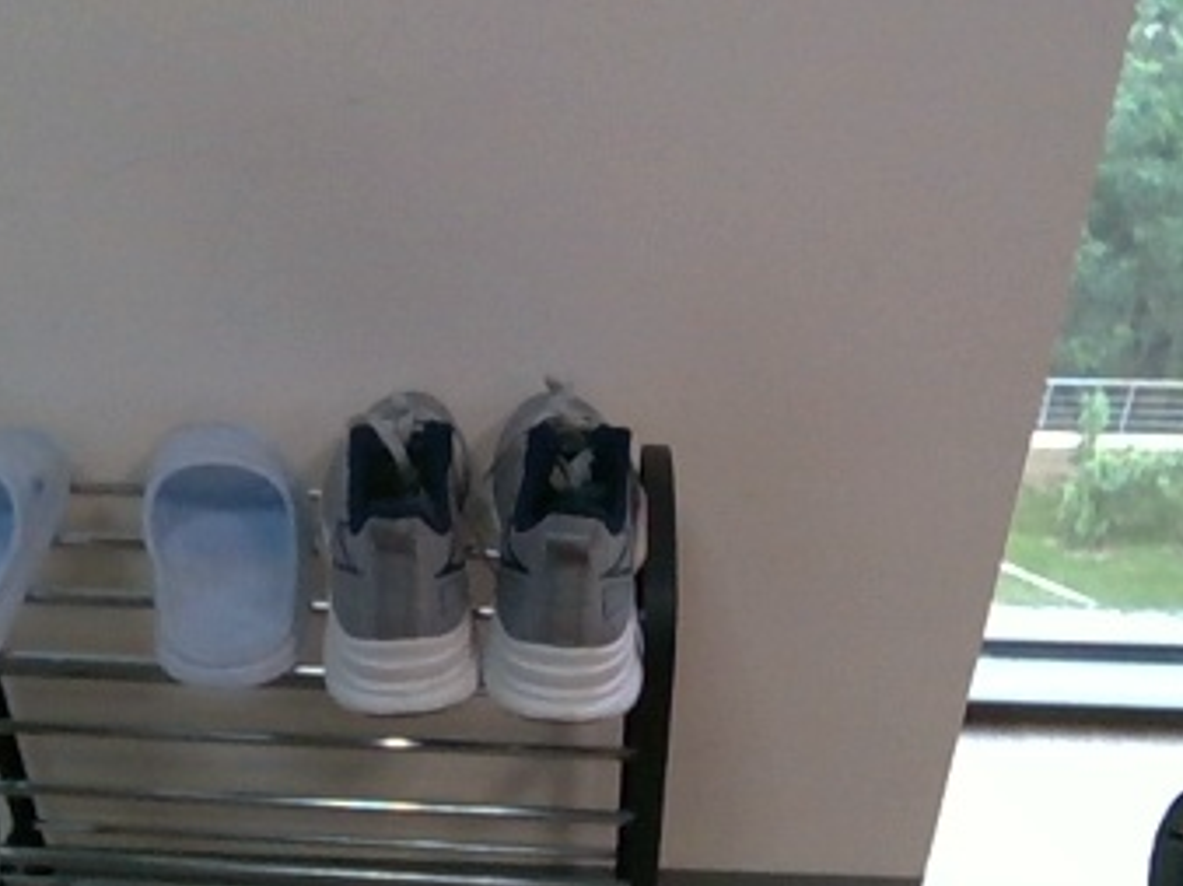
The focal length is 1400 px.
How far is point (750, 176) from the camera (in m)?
0.70
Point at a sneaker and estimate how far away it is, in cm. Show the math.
Location: (397, 495)
Opposite edges: (331, 554), (468, 552)
Apparent span = √((468 - 331)² + (554 - 552)²) = 137 px
Actual span ≈ 7.0 cm
Depth = focal length × actual span / apparent span = 1400 × 7.0 / 137 = 71.5 cm
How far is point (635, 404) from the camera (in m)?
0.78
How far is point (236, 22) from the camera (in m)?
0.67
